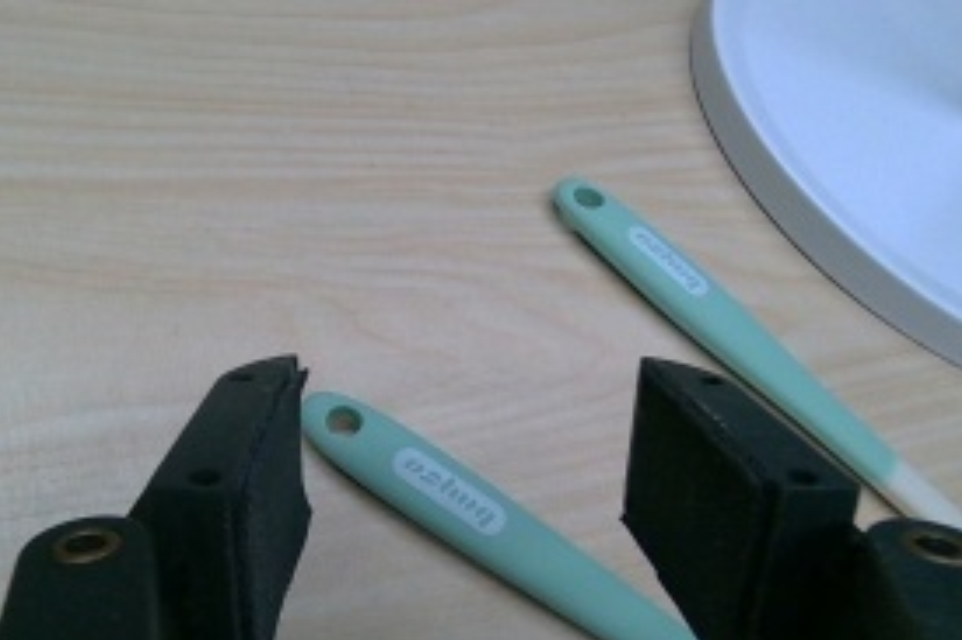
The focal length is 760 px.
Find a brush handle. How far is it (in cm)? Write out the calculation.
Location: (428, 484)
Endpoints: (552, 607), (587, 556)
Size in the image = √((587 − 552)² + (607 − 556)²) = 62 px
True size ≈ 1.2 cm
Distance = focal length × true size / size in the image = 760 × 1.2 / 62 = 14.7 cm
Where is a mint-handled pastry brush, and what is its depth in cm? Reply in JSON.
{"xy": [673, 285], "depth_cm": 18.6}
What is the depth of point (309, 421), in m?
0.150
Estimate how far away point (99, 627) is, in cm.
6.2
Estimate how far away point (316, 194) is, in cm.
18.5
